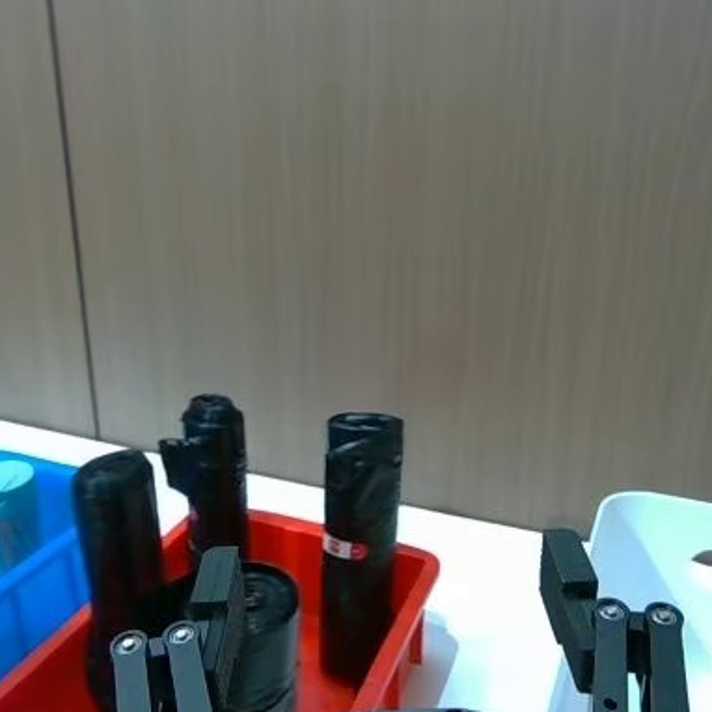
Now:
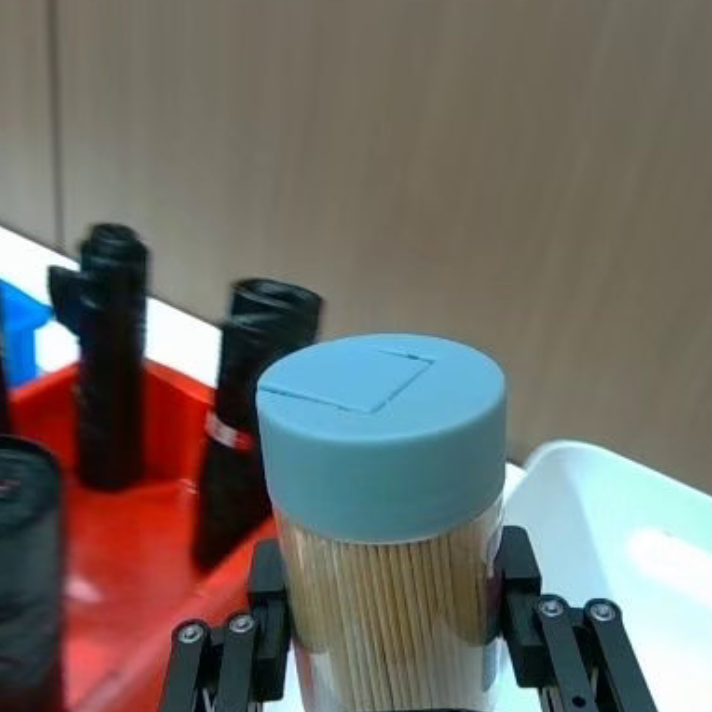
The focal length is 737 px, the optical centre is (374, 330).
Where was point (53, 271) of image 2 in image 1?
[163, 443]
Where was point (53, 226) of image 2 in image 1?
[91, 418]
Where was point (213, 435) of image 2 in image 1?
[332, 552]
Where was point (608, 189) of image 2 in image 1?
[587, 286]
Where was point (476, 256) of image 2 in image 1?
[489, 363]
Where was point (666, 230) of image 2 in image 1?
[640, 309]
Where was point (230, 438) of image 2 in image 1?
[347, 552]
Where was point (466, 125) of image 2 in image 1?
[460, 259]
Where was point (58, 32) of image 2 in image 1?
[82, 248]
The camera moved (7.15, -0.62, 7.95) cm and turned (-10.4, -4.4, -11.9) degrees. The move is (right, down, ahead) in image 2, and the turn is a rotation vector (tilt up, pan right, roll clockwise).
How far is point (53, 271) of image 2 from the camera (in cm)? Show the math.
Match in image 1: (163, 443)
Lens distortion: small
Corrected for the turn = (163, 443) rotated by (10.4, 4.4, 11.9) degrees = (219, 269)
Disparity in x = 219 - 53 = 166 px
Pixels from centre = 219 - 374 = -155 px
Depth = (focal length · move right - pixels from centre · move ahead) / disparity = (737 · 7.15 - (-155) · 7.95) / 166 = (5269.55 - (-1232.25)) / 166 = 6501.8 / 166 = 39.2 cm
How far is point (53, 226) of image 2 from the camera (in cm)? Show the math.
Match in image 1: (91, 418)
Lens distortion: small
Corrected for the turn = (91, 418) rotated by (10.4, 4.4, 11.9) degrees = (156, 231)
Disparity in x = 156 - 53 = 103 px
Pixels from centre = 156 - 374 = -218 px
Depth = (focal length · move right - pixels from centre · move ahead) / disparity = (737 · 7.15 - (-218) · 7.95) / 103 = (5269.55 - (-1733.1)) / 103 = 7002.65 / 103 = 68.0 cm
